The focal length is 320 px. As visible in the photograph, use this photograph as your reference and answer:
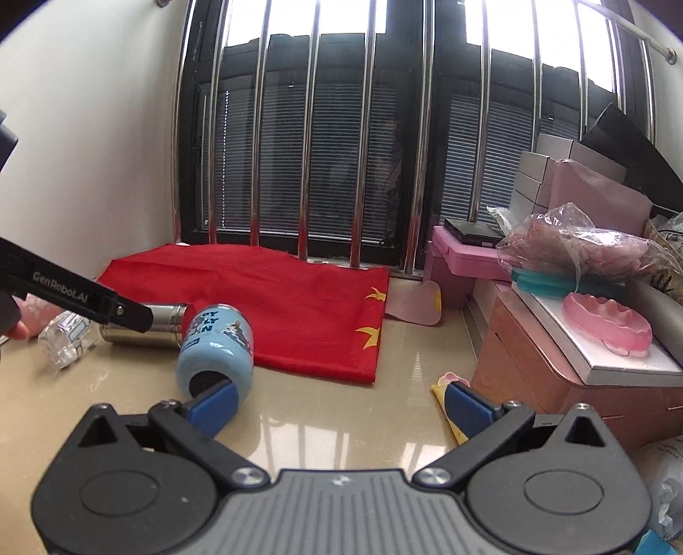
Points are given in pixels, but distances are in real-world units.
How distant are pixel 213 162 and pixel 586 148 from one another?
82.9 centimetres

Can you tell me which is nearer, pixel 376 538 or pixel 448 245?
pixel 376 538

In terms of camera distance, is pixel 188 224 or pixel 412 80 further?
pixel 188 224

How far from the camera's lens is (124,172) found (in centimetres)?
67.0

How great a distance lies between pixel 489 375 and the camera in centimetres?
31.0

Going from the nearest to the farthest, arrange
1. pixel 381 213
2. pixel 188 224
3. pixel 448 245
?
1. pixel 448 245
2. pixel 381 213
3. pixel 188 224

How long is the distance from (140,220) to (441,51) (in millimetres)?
938

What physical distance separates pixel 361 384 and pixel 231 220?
64.6cm

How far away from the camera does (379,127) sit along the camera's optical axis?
0.665 metres

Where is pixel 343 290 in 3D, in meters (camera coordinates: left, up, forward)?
(0.000, 0.031, 0.593)

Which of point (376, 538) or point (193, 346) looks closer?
point (376, 538)

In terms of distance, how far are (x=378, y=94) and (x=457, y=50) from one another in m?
0.232

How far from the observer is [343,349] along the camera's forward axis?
0.413 metres

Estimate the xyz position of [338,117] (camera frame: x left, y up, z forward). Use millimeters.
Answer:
(13, 452, 660)

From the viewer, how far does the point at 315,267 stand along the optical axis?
0.698m

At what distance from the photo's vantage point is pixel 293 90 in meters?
0.636

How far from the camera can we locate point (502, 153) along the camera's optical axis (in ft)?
1.990

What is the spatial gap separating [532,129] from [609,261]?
0.483 meters

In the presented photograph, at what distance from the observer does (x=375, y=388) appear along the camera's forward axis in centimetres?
36.0

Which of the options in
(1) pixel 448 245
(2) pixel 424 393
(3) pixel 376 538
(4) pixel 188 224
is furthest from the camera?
(4) pixel 188 224

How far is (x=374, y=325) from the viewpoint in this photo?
0.455 metres

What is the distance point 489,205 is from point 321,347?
0.522 m

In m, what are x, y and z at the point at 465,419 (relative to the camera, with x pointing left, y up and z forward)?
(-0.046, -0.043, 0.109)
